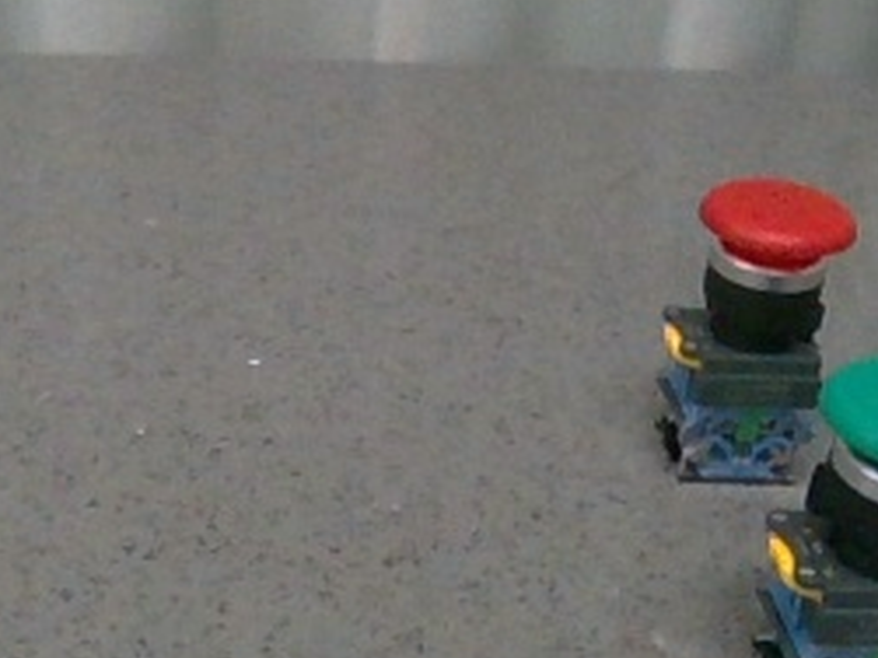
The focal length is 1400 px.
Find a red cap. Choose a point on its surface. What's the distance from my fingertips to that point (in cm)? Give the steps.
Where the fingertips would meet: at (374, 581), depth ≈ 10.2 cm
Red cap: at (774, 222), depth ≈ 34.9 cm
Forward = object depth − fingertip depth = 34.9 − 10.2 = 24.7 cm
Right of the fingertips ≈ 12.5 cm
Down from the fingertips ≈ -4.5 cm
Straight-line distance = √(forward² + right² + down²) = √(24.7² + 12.5² + (-4.5)²) = 28.0 cm
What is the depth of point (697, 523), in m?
0.362
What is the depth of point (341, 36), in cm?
68.4
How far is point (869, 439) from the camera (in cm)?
26.4
